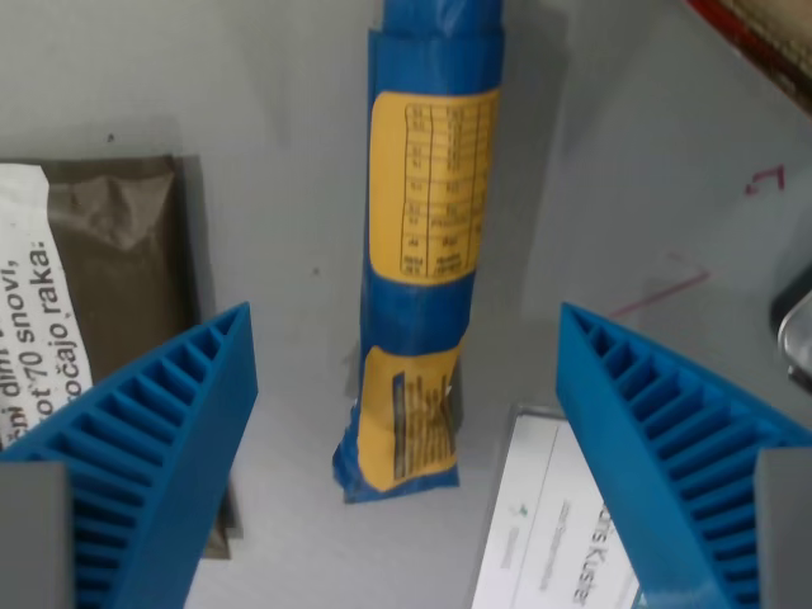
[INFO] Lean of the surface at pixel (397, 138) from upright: 61°
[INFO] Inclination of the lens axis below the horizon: 67°
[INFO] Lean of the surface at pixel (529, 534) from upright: 89°
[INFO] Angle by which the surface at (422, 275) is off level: 5°
